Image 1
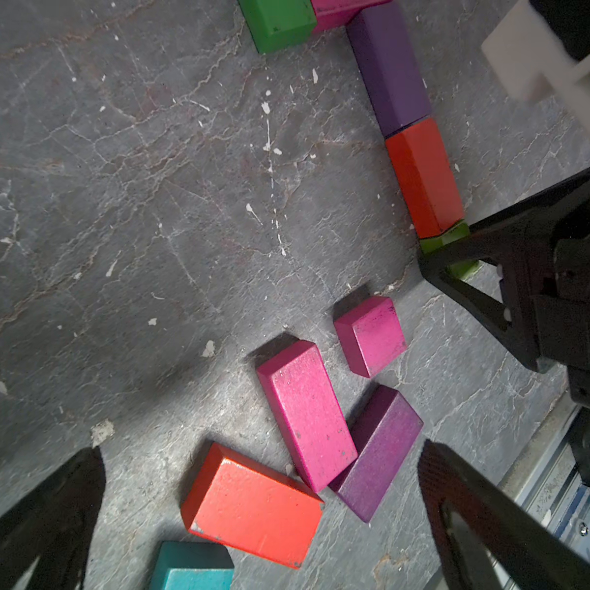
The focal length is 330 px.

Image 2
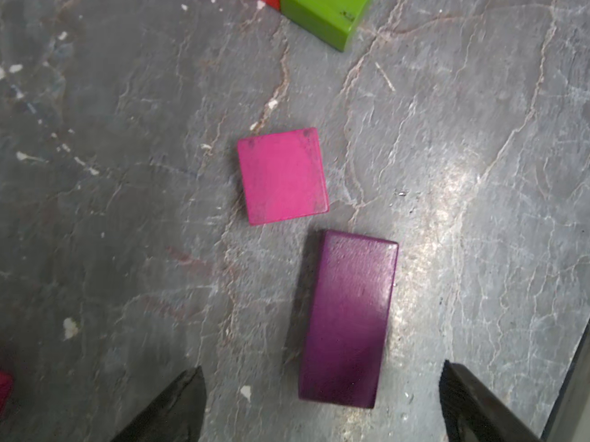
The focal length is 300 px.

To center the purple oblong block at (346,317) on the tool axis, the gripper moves 0.9 cm right and 0.5 cm up.
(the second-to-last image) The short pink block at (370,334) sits 17.2 cm from the camera.
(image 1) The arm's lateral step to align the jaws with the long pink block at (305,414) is 2.0 cm right.
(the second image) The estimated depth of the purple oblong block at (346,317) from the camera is 11.4 cm.
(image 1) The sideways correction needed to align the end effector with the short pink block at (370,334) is 5.6 cm right.
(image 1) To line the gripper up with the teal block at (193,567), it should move 2.8 cm left and 6.7 cm down.
